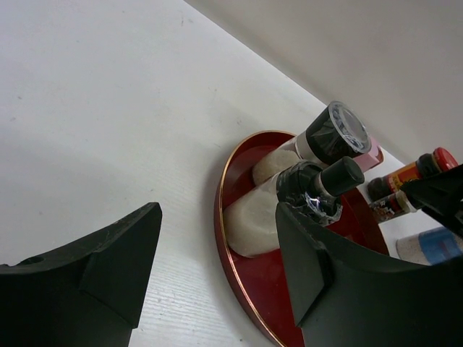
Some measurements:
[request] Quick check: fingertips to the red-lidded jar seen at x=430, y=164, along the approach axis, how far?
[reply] 8.6 inches
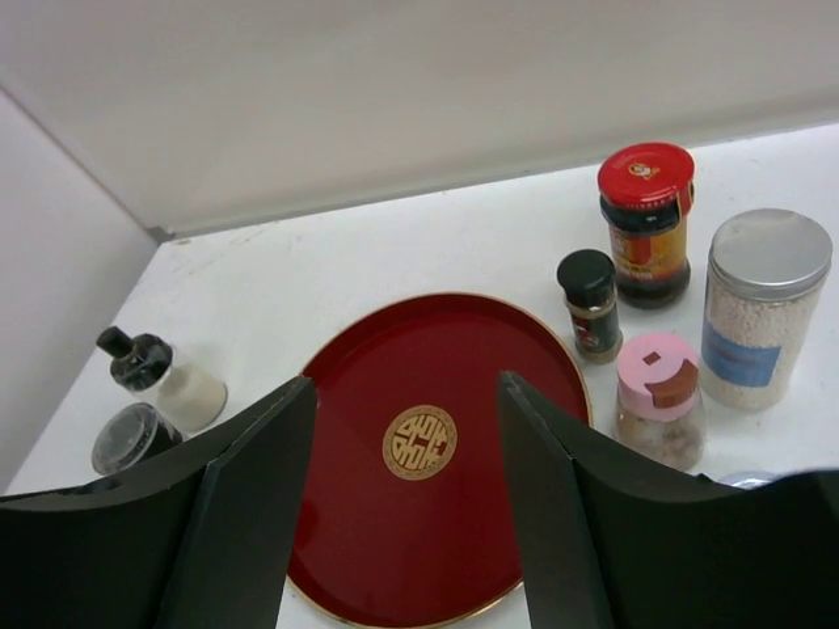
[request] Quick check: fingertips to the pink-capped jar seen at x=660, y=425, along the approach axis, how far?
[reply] 3.0 inches
